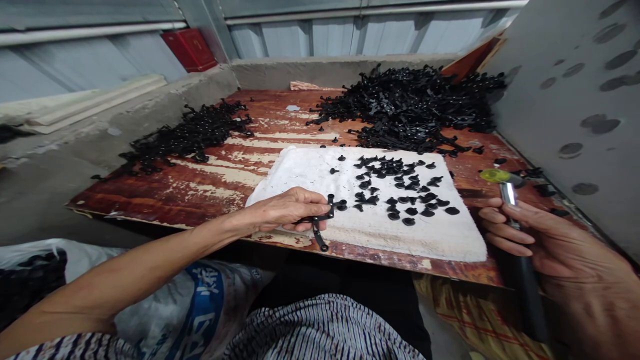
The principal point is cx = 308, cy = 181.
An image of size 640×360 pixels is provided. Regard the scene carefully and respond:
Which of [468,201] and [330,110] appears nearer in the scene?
[468,201]

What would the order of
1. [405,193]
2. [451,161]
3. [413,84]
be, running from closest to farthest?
[405,193] → [451,161] → [413,84]

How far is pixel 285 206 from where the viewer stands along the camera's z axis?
0.181 m

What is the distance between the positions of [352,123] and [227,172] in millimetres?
394

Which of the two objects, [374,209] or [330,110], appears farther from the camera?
[330,110]

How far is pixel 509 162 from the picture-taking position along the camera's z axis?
32.9 centimetres

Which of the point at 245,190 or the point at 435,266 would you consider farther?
the point at 245,190

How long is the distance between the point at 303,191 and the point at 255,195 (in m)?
0.120

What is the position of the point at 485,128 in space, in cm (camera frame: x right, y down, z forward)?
(46.7, -18.5, 41.0)

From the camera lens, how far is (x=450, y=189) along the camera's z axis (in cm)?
26.6

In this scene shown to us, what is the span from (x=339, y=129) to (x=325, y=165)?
204 mm

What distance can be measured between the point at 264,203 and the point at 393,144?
12.99 inches

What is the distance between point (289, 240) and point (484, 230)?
0.927 feet

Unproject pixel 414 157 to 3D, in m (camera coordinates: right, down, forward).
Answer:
(0.217, -0.064, 0.320)

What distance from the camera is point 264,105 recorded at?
59.9 cm

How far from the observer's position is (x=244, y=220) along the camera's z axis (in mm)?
171

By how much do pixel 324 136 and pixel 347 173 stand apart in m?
0.196

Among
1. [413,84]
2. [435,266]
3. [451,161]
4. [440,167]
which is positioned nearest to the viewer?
[435,266]

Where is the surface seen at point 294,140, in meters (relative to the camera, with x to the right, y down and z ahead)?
(-0.042, -0.150, 0.433)

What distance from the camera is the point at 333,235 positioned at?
0.771 feet

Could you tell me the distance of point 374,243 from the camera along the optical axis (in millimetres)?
227

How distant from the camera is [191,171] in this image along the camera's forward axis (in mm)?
369

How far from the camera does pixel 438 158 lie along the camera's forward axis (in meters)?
0.315
